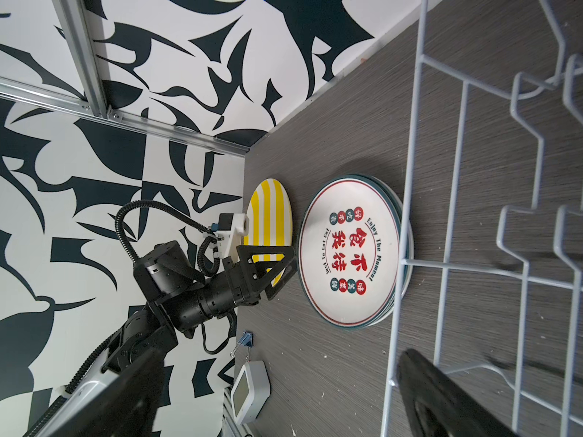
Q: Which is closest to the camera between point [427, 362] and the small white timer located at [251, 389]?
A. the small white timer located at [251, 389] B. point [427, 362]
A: B
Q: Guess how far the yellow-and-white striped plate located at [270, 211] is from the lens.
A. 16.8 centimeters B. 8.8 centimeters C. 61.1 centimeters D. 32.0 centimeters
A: C
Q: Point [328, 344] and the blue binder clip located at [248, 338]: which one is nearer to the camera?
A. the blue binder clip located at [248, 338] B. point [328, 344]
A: B
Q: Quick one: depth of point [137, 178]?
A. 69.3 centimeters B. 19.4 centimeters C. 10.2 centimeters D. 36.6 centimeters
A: A
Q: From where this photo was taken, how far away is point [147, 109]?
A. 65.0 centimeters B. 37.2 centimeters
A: A
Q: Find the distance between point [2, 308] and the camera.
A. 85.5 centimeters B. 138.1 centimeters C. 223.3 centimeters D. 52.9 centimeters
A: D
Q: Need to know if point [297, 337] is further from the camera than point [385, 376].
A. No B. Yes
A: B
